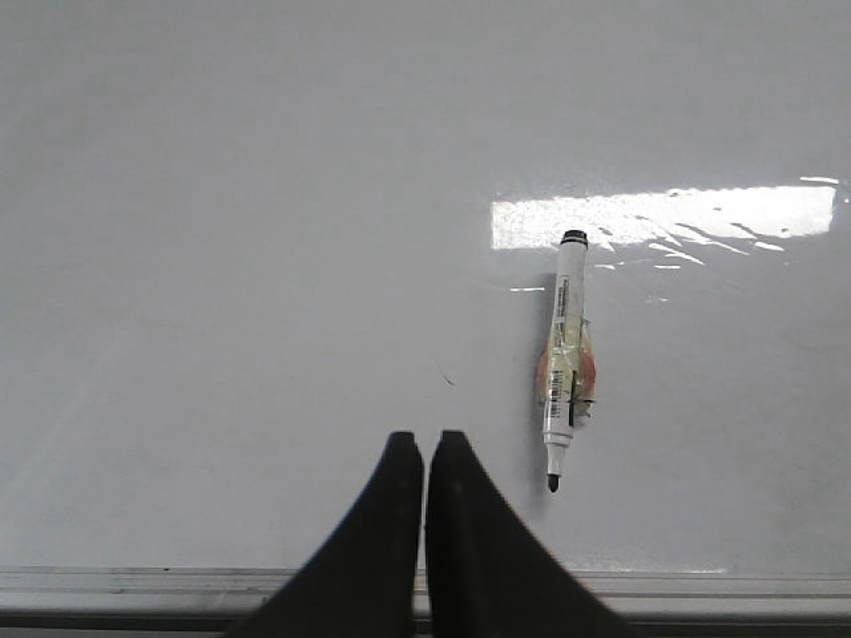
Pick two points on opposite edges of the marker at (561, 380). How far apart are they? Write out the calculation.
Real size ≈ 13.8 cm
Opposite edges: (555, 491), (571, 230)
Size in pixels = √((571 − 555)² + (491 − 230)²) = 261 px
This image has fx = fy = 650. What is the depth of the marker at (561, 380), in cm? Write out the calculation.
Distance from the camera = focal length × real size / size in pixels = 650 × 13.8 / 261 = 34.4 cm
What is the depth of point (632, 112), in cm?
43.1
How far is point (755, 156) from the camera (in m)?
0.414
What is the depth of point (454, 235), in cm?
39.0
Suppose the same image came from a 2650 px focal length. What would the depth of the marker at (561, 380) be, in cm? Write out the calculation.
Distance from the camera = focal length × real size / size in pixels = 2650 × 13.8 / 261 = 140.1 cm
